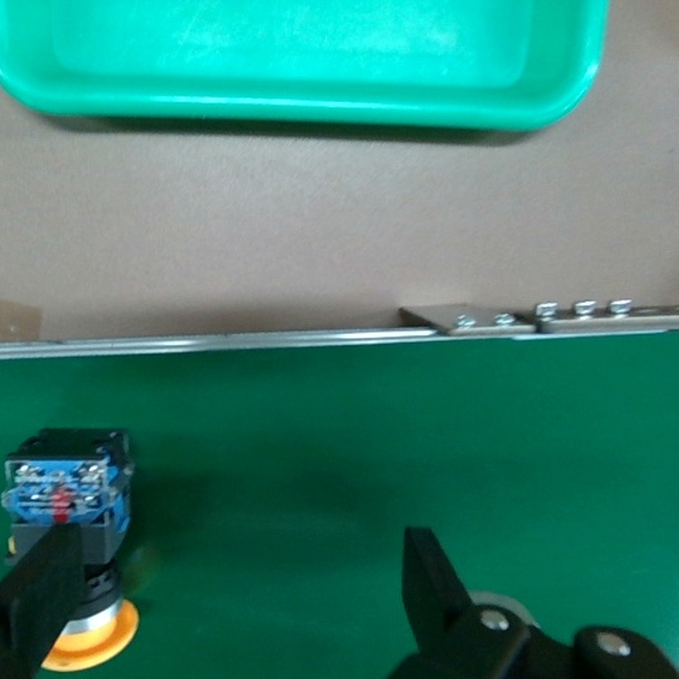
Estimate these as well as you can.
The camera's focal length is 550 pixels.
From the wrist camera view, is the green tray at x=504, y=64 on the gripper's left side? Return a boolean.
False
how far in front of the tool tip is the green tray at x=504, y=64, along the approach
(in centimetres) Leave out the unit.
9.9
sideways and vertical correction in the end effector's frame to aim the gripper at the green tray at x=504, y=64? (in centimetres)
11.1 to the right / 17.4 up
